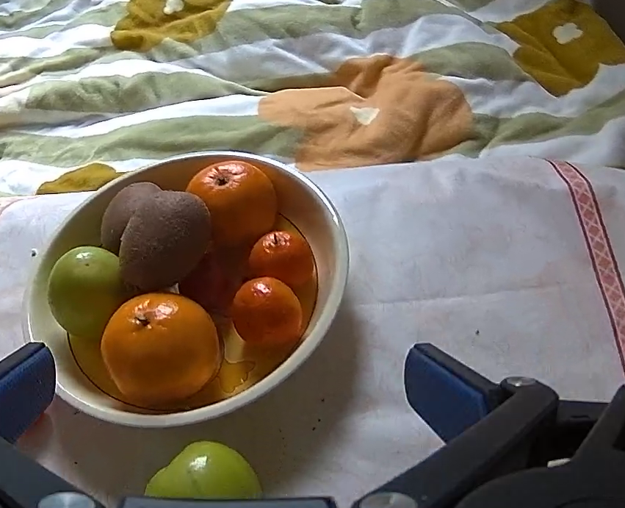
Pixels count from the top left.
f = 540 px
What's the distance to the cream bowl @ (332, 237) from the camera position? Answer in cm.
I'd estimate 32.2 cm.
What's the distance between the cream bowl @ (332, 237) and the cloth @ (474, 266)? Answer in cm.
It comes to 9.2 cm.
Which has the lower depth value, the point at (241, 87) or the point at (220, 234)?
The point at (220, 234) is nearer.
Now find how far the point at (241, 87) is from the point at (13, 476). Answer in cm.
That's roughly 79.3 cm.
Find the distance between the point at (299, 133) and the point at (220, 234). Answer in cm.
Around 38.9 cm.
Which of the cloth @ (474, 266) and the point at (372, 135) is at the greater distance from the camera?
The point at (372, 135) is deeper.
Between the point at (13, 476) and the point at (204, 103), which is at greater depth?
Farther: the point at (204, 103)
